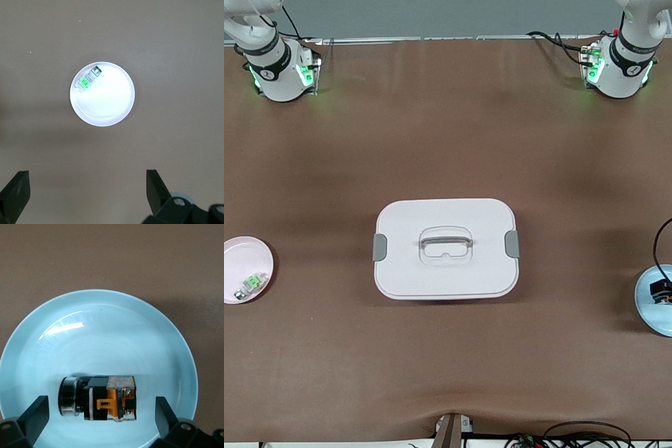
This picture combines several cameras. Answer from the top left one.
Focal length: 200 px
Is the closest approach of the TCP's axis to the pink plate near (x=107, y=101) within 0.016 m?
no
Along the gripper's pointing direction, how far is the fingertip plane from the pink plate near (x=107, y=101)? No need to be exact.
0.42 m
